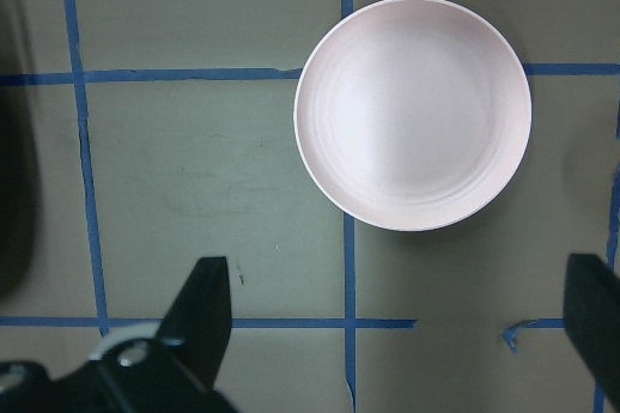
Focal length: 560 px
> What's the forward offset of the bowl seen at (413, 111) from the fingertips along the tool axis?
approximately 13.2 inches
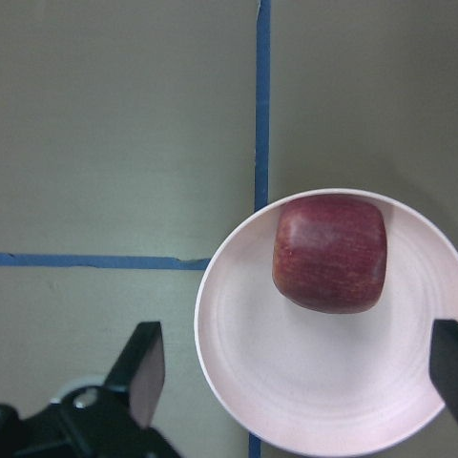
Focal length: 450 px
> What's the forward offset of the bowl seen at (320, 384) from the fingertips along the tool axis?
approximately 6.5 inches
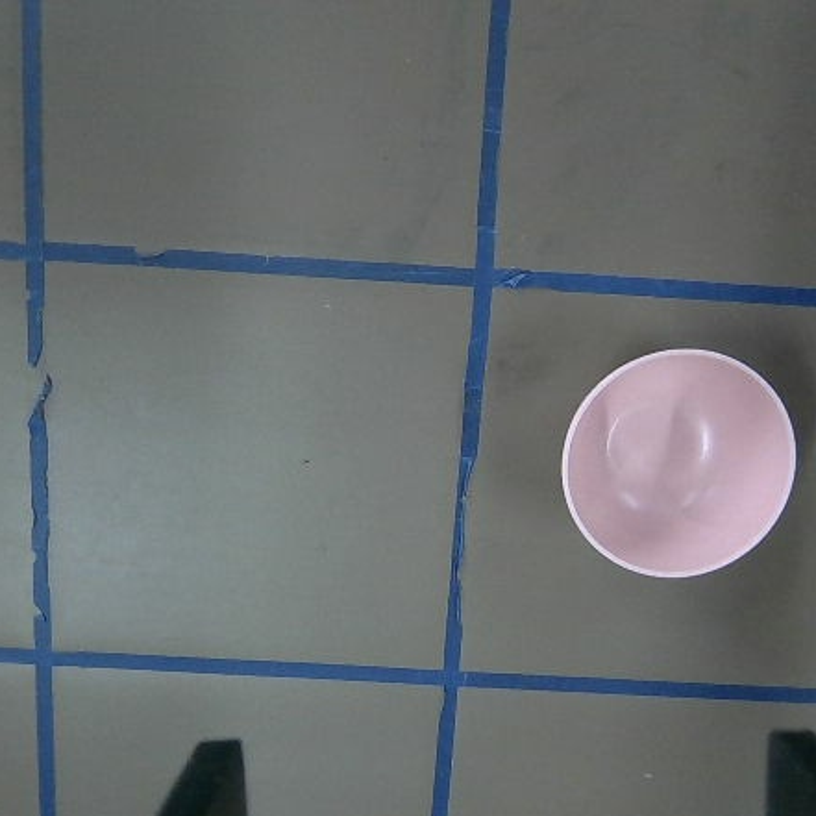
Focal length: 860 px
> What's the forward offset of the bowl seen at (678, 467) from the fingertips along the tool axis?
approximately 13.0 inches
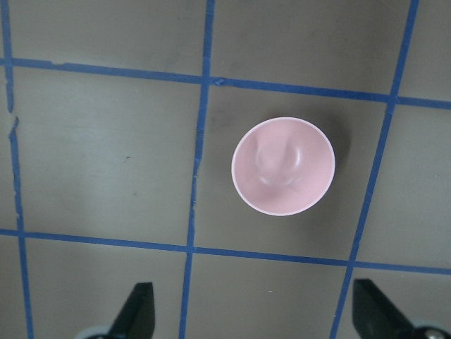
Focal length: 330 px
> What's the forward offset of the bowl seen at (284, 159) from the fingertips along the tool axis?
approximately 10.8 inches
